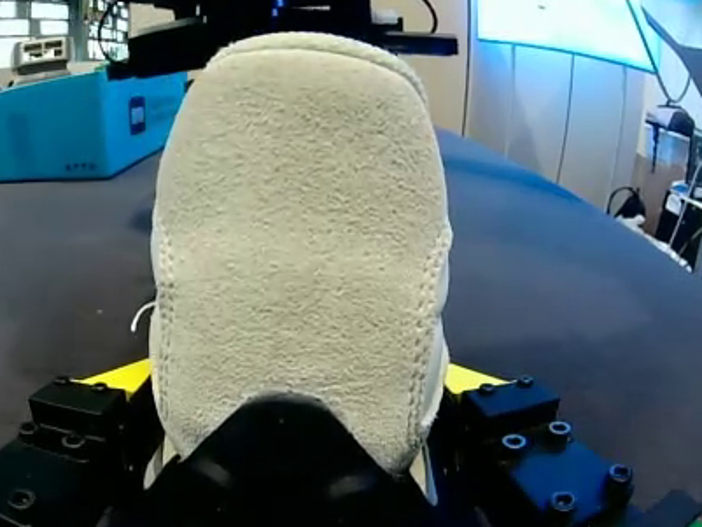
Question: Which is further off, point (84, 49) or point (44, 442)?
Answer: point (84, 49)

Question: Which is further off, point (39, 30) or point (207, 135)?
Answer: point (39, 30)

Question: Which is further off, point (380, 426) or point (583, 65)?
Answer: point (583, 65)

